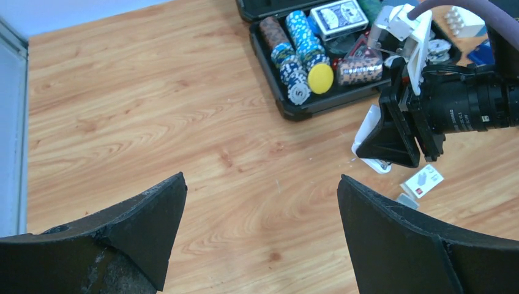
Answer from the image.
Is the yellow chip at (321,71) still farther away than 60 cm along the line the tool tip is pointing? no
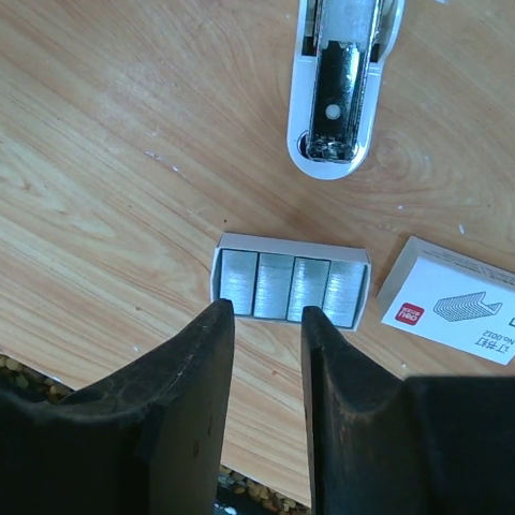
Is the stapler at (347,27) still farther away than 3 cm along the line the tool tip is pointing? yes
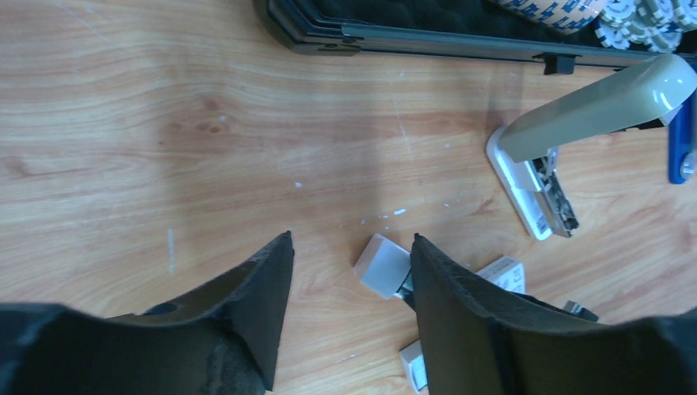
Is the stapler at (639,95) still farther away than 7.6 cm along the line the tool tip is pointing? no
